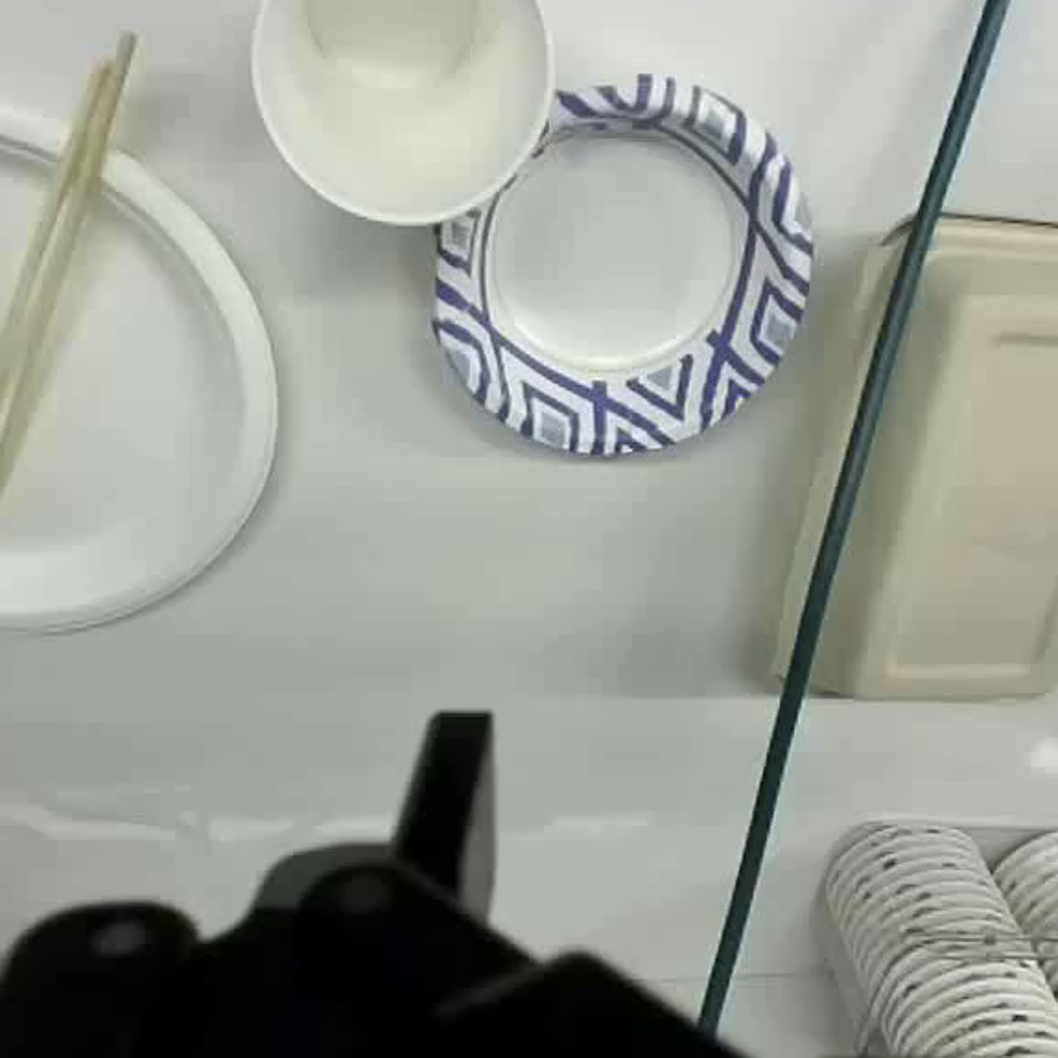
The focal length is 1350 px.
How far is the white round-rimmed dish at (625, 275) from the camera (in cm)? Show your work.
Real size ≈ 15.0 cm
Edges: (500, 419), (760, 127)
Size in pixels = √((760 - 500)² + (419 - 127)²) = 391 px
Distance from the camera = focal length · real size / size in pixels = 1350 · 15.0 / 391 = 51.8 cm
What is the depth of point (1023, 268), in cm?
51.1
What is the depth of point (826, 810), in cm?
75.4
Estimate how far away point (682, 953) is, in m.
0.80
